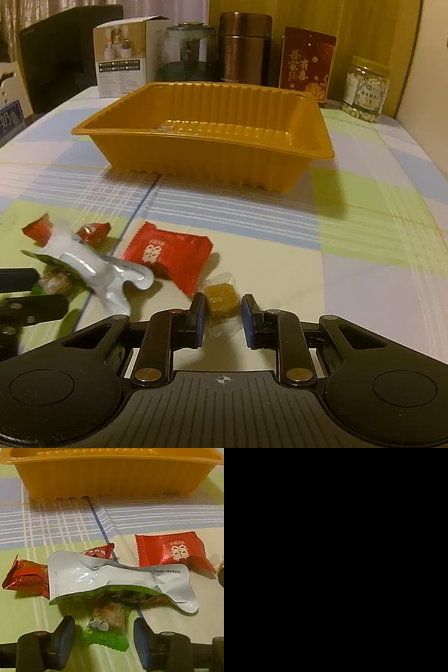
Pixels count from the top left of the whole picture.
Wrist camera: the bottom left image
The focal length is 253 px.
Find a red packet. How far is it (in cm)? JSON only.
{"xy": [171, 552], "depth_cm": 20.6}
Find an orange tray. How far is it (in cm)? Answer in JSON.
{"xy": [112, 483], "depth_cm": 27.5}
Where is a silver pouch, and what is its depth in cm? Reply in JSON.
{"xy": [112, 577], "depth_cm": 17.4}
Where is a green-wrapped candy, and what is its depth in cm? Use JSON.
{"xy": [108, 633], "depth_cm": 16.4}
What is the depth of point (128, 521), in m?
0.27
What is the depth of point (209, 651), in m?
0.09
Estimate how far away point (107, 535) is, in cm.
24.8
